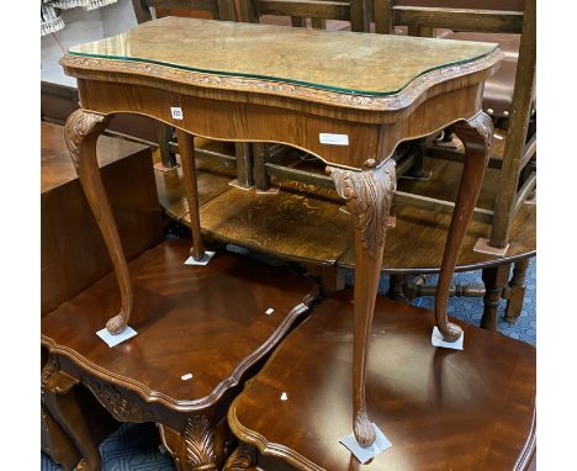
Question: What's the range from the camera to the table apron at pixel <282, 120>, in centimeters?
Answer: roughly 145.8 cm

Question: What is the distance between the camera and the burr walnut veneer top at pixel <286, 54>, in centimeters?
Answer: roughly 156.5 cm

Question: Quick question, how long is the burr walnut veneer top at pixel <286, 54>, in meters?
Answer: roughly 0.785 m

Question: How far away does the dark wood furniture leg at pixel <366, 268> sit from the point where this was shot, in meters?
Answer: roughly 1.455 m

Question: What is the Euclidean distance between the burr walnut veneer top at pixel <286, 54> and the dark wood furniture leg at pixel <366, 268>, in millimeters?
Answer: roughly 434 mm

